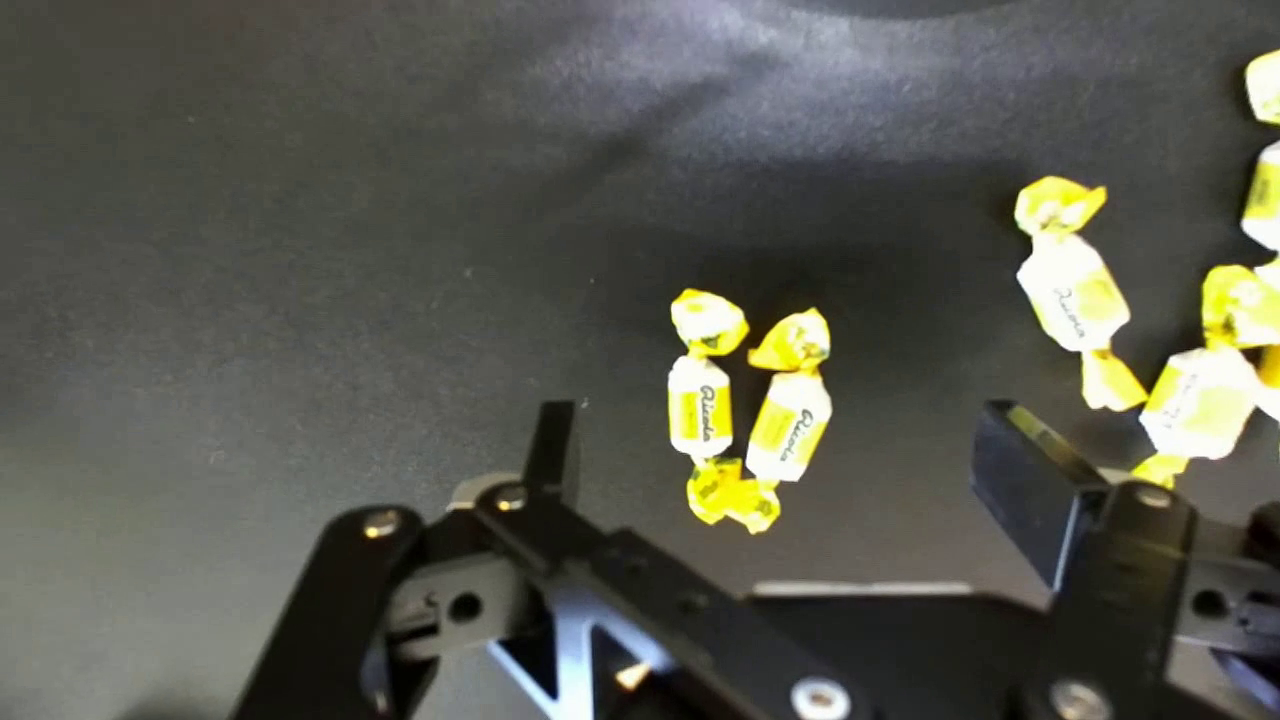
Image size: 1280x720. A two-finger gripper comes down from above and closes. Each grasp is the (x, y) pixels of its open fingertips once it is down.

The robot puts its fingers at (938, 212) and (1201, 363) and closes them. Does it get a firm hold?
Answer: No

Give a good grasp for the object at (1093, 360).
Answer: [[974, 315], [1152, 266]]

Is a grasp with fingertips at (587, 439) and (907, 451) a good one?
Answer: Yes

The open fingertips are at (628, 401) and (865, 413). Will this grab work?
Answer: Yes

